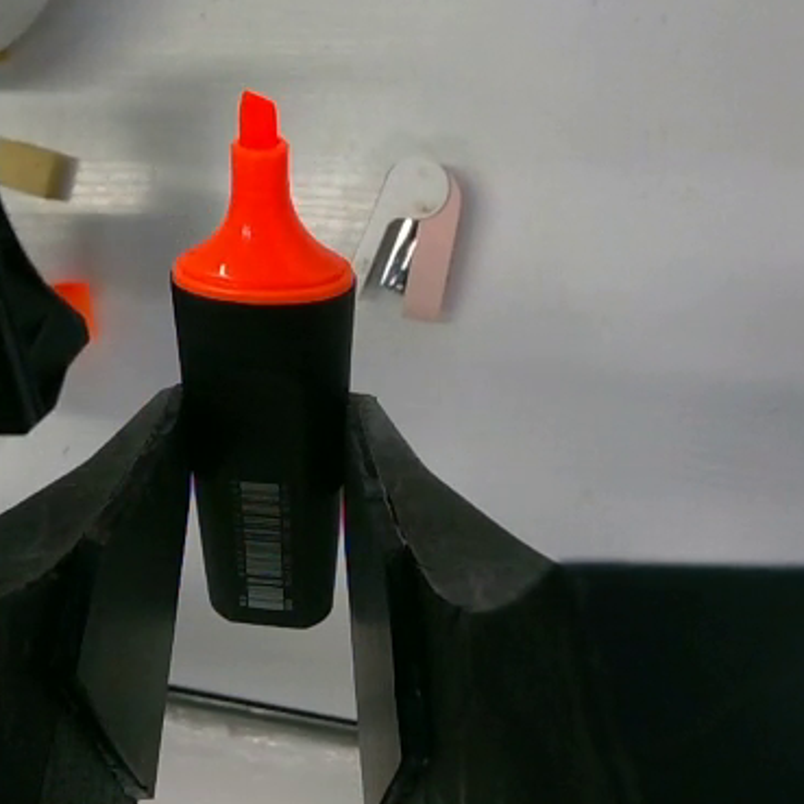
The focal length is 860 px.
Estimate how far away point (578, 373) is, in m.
0.361
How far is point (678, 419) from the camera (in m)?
0.353
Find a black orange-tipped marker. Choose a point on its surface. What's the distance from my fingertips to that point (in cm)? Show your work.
Where the fingertips would meet: pixel (266, 413), depth ≈ 14.9 cm
Black orange-tipped marker: pixel (264, 297), depth ≈ 12.2 cm
Forward = object depth − fingertip depth = 12.2 − 14.9 = -2.7 cm
Right of the fingertips ≈ 0.1 cm
Down from the fingertips ≈ -2.0 cm
Straight-line distance = √(forward² + right² + down²) = √((-2.7)² + 0.1² + (-2.0)²) = 3.4 cm
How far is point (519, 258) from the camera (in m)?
0.364
